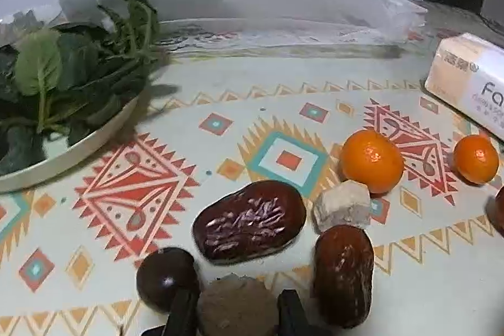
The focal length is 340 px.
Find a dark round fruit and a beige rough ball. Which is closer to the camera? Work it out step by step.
Dark round fruit: at (165, 273), depth ≈ 13.0 cm
Beige rough ball: at (236, 308), depth ≈ 10.9 cm
Comparison: 10.9 < 13.0
Closer to the camera: beige rough ball
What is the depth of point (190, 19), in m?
0.262
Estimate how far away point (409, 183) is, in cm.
19.3
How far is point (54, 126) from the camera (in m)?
0.190
